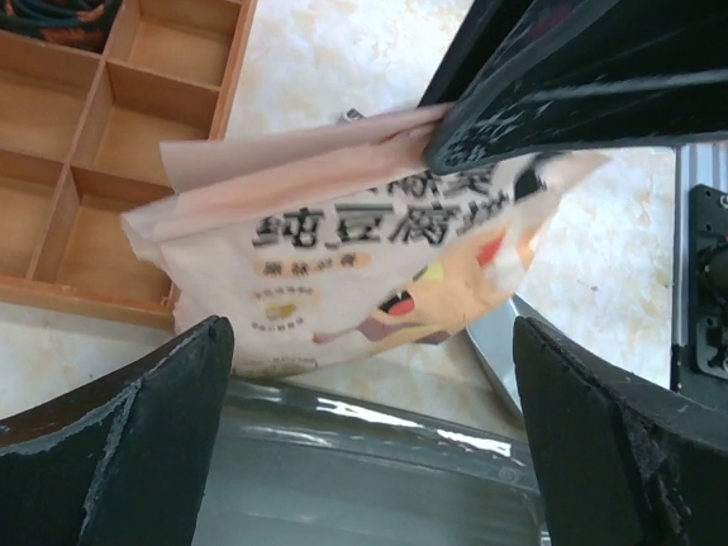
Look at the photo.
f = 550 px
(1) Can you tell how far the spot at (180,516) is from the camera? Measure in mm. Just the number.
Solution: 112
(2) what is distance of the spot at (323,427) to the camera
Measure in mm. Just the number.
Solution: 299
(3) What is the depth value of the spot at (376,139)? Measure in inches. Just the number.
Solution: 5.9
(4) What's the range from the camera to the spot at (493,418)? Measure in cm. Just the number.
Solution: 43.5
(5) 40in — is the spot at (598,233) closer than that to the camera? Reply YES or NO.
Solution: YES
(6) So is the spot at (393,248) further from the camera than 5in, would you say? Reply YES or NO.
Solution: YES
